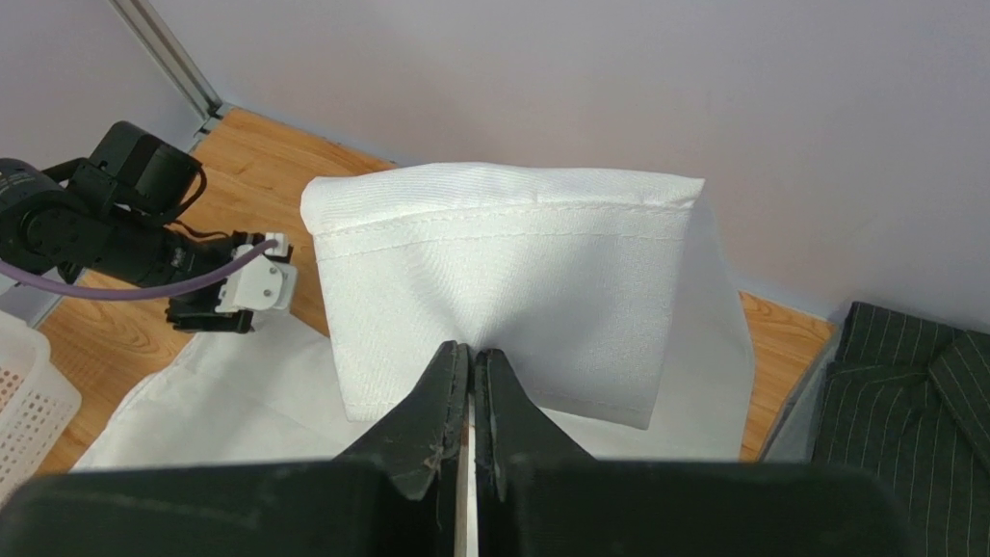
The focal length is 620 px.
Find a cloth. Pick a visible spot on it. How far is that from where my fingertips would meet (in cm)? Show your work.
Where the fingertips would meet: pixel (475, 360), depth: about 14.9 cm
Cloth: pixel (491, 255), depth: about 14.7 cm
Ahead = object depth - fingertip depth = 14.7 - 14.9 = -0.2 cm
Right of the fingertips: about 0.4 cm
Down from the fingertips: about -2.5 cm
Straight-line distance = sqrt(ahead^2 + right^2 + down^2) = sqrt((-0.2)^2 + 0.4^2 + (-2.5)^2) = 2.5 cm
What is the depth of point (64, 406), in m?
0.66
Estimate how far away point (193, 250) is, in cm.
54.1
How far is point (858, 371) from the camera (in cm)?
50.6
